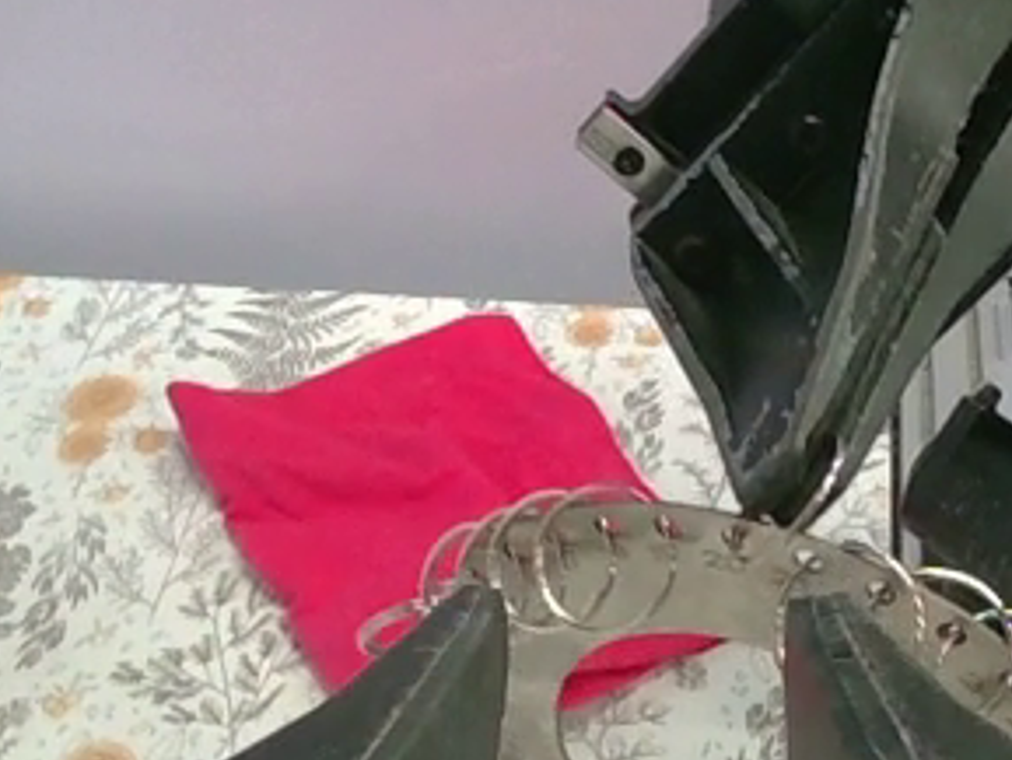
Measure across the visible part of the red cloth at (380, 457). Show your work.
Real span ≈ 21.1 cm
Edges: (238, 546), (541, 358)
Apparent span = √((541 - 238)² + (546 - 358)²) = 357 px
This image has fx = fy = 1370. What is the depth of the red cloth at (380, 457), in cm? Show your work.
Distance from the camera = focal length × real span / apparent span = 1370 × 21.1 / 357 = 81.0 cm
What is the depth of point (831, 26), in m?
0.237
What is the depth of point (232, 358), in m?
0.853
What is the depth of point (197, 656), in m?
0.680
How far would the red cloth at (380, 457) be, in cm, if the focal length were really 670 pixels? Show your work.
Distance from the camera = focal length × real span / apparent span = 670 × 21.1 / 357 = 39.6 cm
